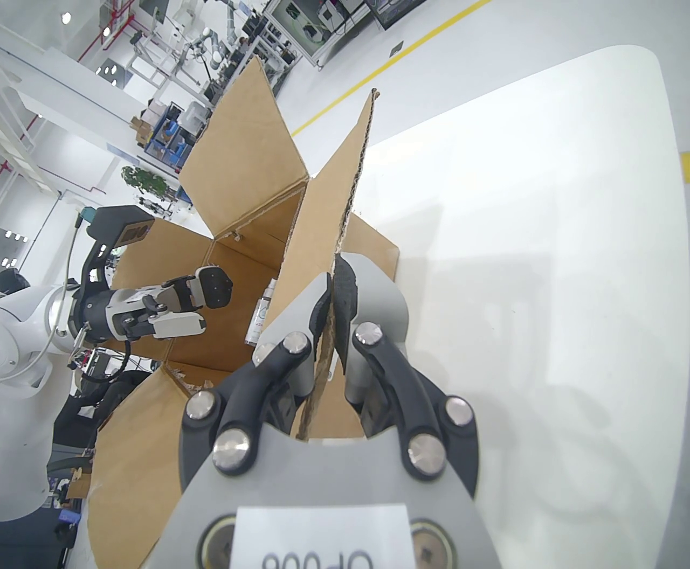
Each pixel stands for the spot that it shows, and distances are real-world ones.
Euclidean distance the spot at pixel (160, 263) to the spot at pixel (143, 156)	611.5 cm.
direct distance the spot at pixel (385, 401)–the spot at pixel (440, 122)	43.5 cm.
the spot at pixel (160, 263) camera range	39.5 cm.
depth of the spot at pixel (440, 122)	38.0 cm.
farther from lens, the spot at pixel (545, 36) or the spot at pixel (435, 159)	The spot at pixel (545, 36).
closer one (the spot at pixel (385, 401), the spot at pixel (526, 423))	The spot at pixel (385, 401).
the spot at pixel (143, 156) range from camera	484.2 cm.
